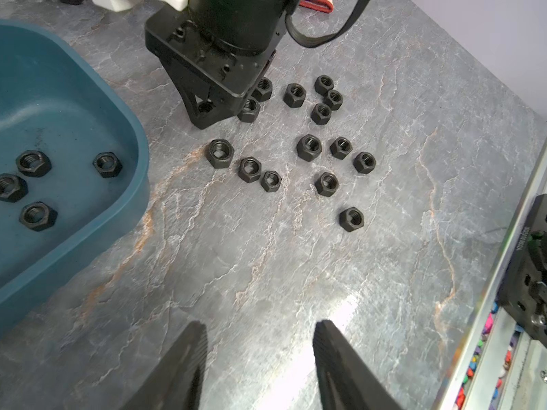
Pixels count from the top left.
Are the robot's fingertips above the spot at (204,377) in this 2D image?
yes
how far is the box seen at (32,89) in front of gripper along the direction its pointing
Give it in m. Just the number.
0.145
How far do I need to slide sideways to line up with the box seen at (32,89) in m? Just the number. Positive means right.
-0.184
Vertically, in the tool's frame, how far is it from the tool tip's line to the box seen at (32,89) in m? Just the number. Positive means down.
-0.080
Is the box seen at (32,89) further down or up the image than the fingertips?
up
